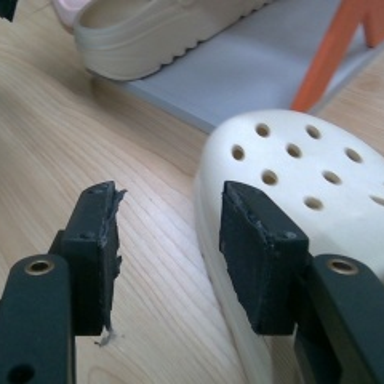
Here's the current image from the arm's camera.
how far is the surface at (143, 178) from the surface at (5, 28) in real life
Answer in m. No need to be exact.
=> 0.38 meters
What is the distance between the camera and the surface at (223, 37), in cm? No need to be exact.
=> 35 centimeters
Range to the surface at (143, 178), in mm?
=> 260 millimeters
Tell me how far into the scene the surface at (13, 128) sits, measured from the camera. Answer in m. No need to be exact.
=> 0.32 meters
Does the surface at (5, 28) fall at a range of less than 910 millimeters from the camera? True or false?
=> true
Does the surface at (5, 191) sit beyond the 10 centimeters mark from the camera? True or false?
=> true
